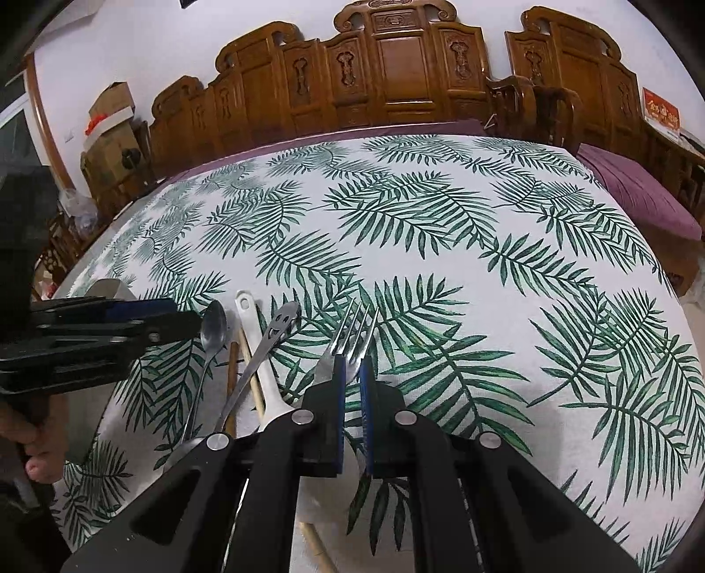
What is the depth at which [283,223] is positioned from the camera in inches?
11.93

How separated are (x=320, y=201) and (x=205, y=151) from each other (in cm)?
148.3

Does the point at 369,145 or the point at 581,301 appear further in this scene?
the point at 369,145

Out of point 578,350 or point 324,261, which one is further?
point 324,261

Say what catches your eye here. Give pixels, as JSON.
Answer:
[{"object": "steel fork", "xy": [352, 363]}]

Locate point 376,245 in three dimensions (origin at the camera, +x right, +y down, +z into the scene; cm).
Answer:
(2.3, -4.6, 23.8)

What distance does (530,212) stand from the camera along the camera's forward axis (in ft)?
0.767

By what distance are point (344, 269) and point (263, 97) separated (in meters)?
1.329

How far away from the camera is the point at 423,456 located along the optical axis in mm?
63

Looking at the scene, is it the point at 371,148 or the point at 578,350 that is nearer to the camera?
the point at 578,350

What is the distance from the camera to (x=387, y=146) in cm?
43.0

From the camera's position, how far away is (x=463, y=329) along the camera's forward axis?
16.5 cm

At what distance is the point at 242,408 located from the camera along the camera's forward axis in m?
0.156

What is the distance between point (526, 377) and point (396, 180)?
27.8 cm

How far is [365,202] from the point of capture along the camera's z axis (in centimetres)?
29.8

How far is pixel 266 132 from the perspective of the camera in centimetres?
113.4

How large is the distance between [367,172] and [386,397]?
0.343 metres

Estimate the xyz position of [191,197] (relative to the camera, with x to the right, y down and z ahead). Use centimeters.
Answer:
(-35.4, -22.2, 50.0)
